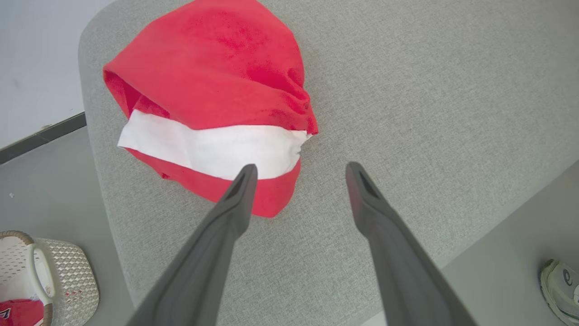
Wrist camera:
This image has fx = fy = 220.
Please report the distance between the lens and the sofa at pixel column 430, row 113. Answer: That's 9.1 in.
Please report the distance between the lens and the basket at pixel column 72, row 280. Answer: That's 16.1 in.
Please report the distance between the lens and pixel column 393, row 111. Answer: That's 9.0 in.
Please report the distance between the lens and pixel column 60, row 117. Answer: That's 21.5 in.
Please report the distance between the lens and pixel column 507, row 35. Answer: That's 10.2 in.
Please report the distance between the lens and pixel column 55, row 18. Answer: That's 17.6 in.
